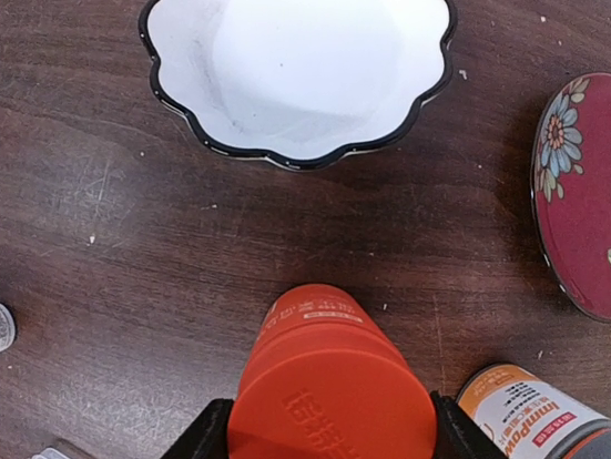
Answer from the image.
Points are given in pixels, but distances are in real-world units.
[request] How long would a straight line from the spot at (81, 298) to the spot at (133, 7) be?
[reply] 17.2 cm
[request] Tell me how far into the scene the spot at (180, 262) sits, measured from the camera.
[reply] 18.4 cm
[request] For my depth test, please say which of the spot at (81, 298) and the spot at (163, 16) is the farther object.
[reply] the spot at (81, 298)
[request] Give me the range from the camera to the spot at (73, 398).
[reply] 18.2 cm
[request] At what distance from the camera does the spot at (135, 352) appear?
[reply] 18.3 cm
[request] How far back from the lens is the spot at (19, 181)?
[reply] 18.1 cm
